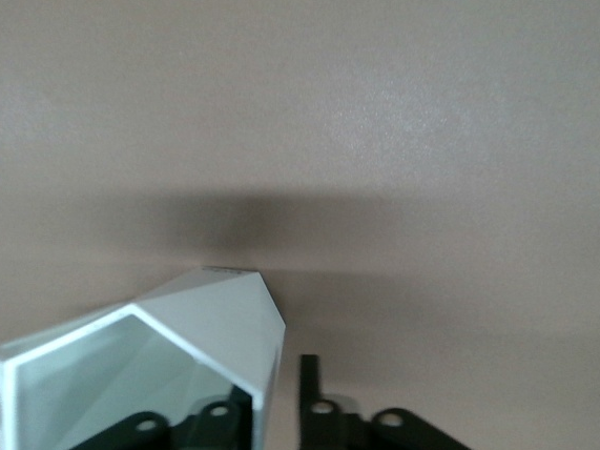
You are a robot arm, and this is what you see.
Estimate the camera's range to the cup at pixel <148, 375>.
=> approximately 17.6 centimeters
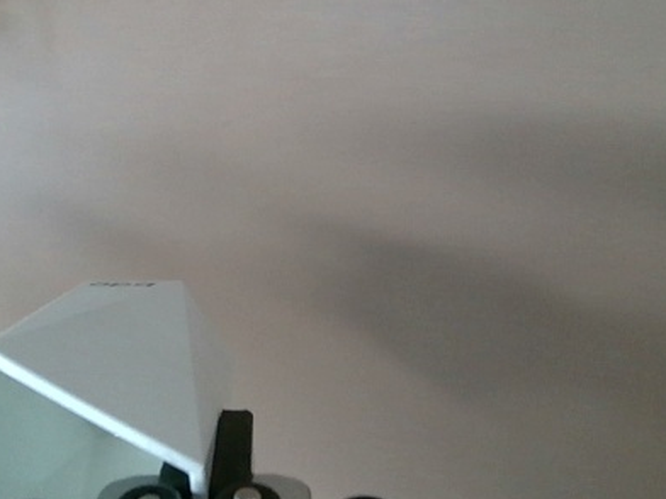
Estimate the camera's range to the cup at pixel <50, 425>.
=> approximately 18.6 centimeters
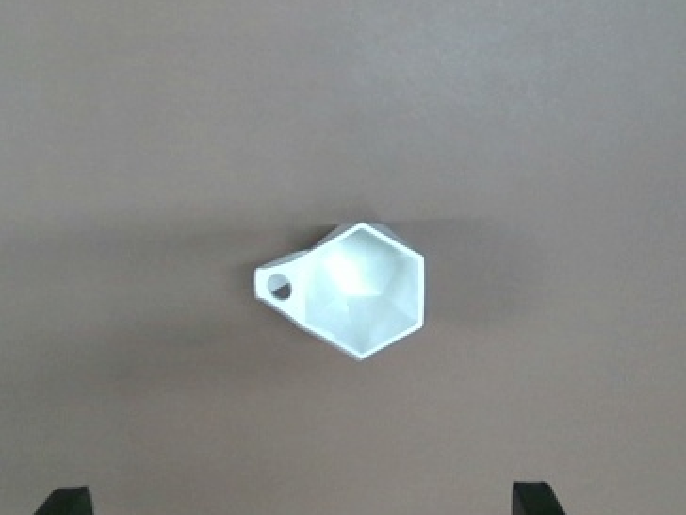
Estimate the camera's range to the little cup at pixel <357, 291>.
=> approximately 52.6 centimeters
